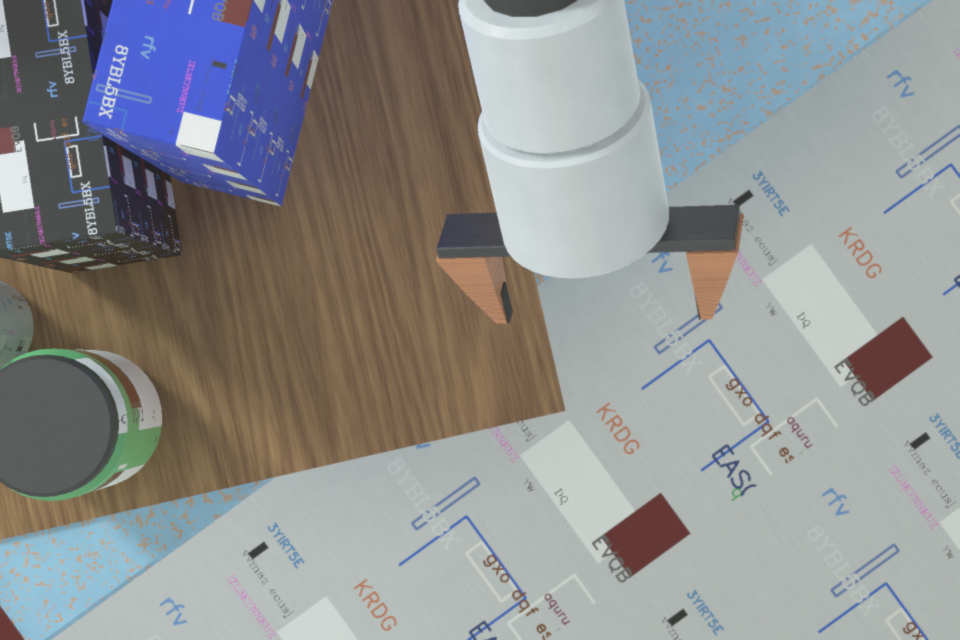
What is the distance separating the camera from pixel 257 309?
3.821 feet

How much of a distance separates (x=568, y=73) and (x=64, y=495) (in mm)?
375

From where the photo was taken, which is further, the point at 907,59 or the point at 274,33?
the point at 907,59

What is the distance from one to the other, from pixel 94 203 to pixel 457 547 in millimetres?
1129

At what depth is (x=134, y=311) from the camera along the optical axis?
3.821ft

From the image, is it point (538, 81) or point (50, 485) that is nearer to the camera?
point (538, 81)

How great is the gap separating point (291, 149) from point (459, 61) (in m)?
0.10

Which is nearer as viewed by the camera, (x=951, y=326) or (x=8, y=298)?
(x=8, y=298)

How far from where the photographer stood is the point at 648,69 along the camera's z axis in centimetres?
117.0

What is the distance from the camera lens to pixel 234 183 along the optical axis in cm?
105.3

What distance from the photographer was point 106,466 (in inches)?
41.04

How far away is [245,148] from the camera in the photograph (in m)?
0.96

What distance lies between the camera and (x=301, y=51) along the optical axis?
3.553 feet

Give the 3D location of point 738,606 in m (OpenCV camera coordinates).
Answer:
(0.246, 0.273, 2.046)

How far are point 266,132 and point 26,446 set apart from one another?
0.619ft

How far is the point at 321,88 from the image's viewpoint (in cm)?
116.7

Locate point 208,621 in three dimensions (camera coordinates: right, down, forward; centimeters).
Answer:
(-25.9, 28.7, 204.7)
